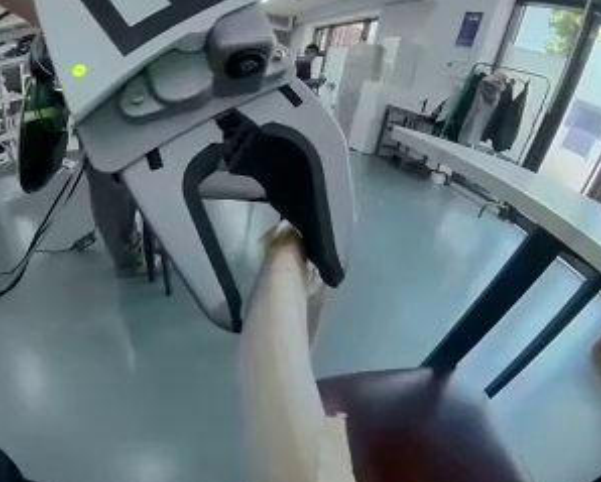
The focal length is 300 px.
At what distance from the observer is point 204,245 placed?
142mm

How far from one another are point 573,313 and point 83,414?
4.404ft

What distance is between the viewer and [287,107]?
16.0 cm

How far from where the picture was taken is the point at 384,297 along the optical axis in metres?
1.464

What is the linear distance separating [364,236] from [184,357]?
1.415 meters

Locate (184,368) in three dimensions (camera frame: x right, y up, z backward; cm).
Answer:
(-39.3, -39.3, -91.0)

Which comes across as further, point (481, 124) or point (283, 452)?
point (481, 124)

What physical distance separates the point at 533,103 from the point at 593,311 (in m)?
2.218

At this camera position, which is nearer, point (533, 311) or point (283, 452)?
point (283, 452)

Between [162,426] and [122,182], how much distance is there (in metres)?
0.855

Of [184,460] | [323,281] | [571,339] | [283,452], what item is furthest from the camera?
[571,339]

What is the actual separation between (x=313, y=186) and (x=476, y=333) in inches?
17.39

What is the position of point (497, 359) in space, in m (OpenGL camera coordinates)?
(0.924, -0.504, -1.153)

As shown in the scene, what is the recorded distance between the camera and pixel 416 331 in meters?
1.263

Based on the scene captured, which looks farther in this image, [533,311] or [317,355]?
[533,311]

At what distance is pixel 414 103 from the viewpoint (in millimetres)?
4036

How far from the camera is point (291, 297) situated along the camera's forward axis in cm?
13.3

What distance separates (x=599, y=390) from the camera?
3.343 feet

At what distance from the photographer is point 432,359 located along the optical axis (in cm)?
51.4

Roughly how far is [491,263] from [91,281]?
2498 mm

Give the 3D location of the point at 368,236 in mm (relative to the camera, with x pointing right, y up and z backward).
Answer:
(446, 37, -2036)

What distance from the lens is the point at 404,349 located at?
3.767 feet

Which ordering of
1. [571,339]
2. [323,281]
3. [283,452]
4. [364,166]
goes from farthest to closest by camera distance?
[364,166] > [571,339] > [323,281] > [283,452]
